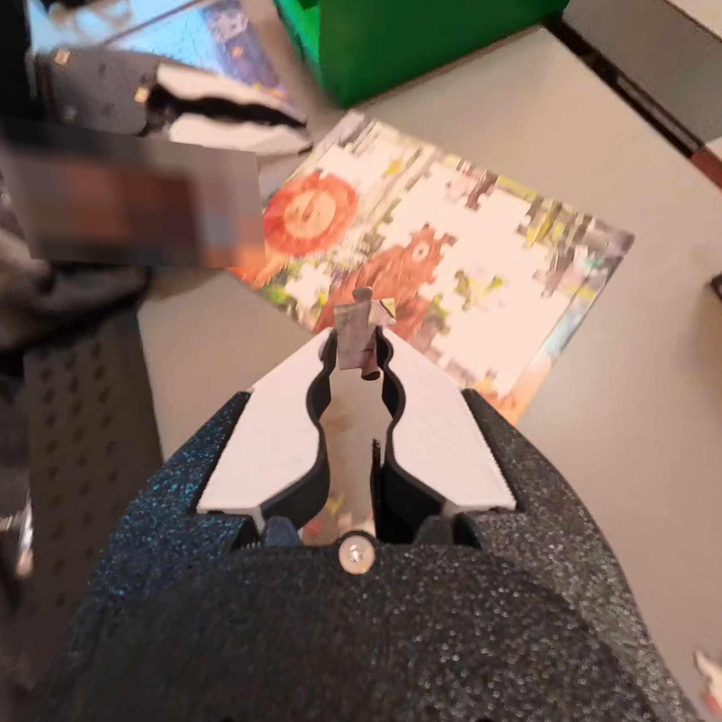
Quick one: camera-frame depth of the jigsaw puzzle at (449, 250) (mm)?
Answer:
The camera is 264 mm from the jigsaw puzzle at (449, 250).
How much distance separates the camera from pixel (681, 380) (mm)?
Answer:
Roughly 211 mm from the viewpoint.
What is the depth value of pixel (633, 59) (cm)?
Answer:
Estimated at 29.7 cm.
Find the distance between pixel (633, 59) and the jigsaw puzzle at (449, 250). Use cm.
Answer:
Approximately 27.7 cm.
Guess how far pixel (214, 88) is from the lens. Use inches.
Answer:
Pixel (214, 88) sits about 8.5 in away.
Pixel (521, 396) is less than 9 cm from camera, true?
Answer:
No
